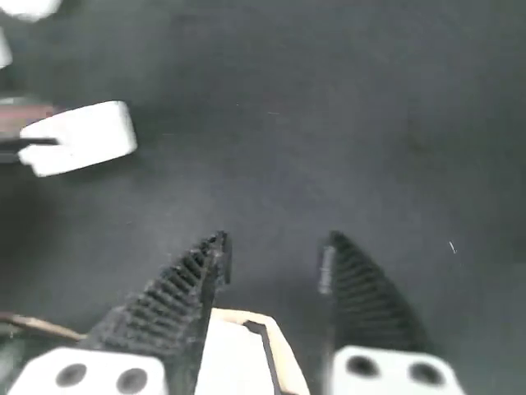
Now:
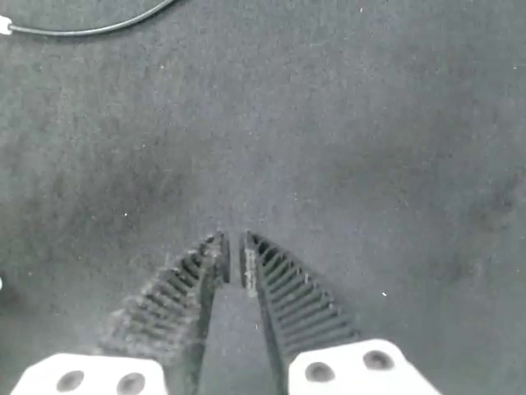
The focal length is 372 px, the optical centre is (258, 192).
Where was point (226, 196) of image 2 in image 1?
[353, 116]
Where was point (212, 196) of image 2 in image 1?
[341, 113]
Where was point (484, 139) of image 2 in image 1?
out of view
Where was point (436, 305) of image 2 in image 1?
[495, 268]
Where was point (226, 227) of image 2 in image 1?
[343, 145]
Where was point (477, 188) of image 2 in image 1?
out of view
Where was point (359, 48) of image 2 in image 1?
out of view
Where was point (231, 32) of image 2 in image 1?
out of view
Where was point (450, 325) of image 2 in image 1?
[500, 288]
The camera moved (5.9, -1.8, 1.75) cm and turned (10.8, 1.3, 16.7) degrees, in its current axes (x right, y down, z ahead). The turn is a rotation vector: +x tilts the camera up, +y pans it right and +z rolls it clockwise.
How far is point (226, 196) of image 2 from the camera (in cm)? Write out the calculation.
Match in image 1: (353, 116)
Lens distortion: small
Corrected for the turn = (353, 116) rotated by (-10.8, -1.3, -16.7) degrees = (327, 164)
Disparity in x = 327 − 226 = 101 px
Pixels from centre = 327 − 258 = 69 px
Depth = (focal length × move right − pixels from centre × move ahead) / disparity = (372 × 5.9 − 69 × 1.75) / 101 = (2194.8 − 120.75) / 101 = 2074.05 / 101 = 20.5 cm
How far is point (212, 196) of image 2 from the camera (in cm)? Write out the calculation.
Match in image 1: (341, 113)
Lens distortion: small
Corrected for the turn = (341, 113) rotated by (-10.8, -1.3, -16.7) degrees = (315, 165)
Disparity in x = 315 − 212 = 103 px
Pixels from centre = 315 − 258 = 57 px
Depth = (focal length × move right − pixels from centre × move ahead) / disparity = (372 × 5.9 − 57 × 1.75) / 103 = (2194.8 − 99.75) / 103 = 2095.05 / 103 = 20.3 cm
